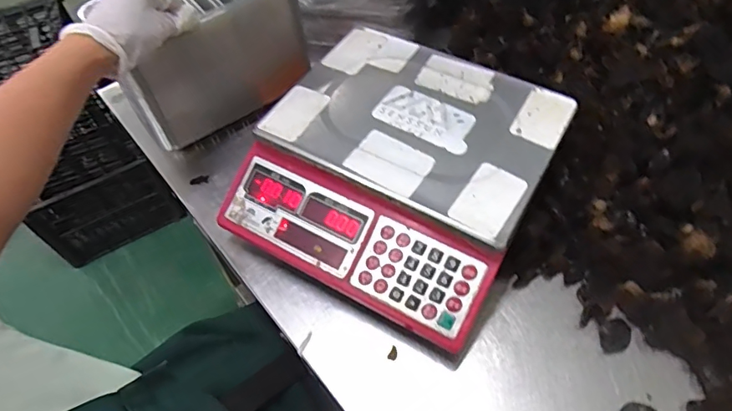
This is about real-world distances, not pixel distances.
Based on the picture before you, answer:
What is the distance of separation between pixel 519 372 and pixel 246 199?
33.9 cm

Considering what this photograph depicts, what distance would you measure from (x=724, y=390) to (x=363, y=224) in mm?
373

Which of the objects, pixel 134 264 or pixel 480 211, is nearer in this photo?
pixel 480 211

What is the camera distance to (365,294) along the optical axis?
0.503 m

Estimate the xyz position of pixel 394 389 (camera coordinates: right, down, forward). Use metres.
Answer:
(0.029, 0.184, 0.496)

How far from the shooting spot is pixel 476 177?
1.619 feet

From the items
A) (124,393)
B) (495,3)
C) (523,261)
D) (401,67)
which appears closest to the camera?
(124,393)

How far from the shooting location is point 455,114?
545mm

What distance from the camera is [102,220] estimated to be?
146.3 centimetres

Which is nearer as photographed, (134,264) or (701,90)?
(701,90)

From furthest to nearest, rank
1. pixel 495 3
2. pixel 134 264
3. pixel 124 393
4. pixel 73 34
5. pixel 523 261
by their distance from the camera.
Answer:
pixel 134 264 > pixel 495 3 > pixel 523 261 > pixel 73 34 > pixel 124 393

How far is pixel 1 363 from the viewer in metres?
0.264

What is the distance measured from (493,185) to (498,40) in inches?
12.57

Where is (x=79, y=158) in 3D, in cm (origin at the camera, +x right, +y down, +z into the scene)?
(-82.8, -13.7, 143.6)

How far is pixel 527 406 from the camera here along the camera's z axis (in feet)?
1.549

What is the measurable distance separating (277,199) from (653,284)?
0.407 m

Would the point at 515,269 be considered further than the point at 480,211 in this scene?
Yes

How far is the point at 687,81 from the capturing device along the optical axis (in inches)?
21.97

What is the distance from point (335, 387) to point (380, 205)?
18.9 centimetres

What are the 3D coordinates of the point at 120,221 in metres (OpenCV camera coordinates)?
(-0.736, 0.049, 1.490)

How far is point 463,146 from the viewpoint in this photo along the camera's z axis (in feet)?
1.702

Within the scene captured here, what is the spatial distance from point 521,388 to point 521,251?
13.8 cm

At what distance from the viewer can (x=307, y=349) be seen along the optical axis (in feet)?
1.689
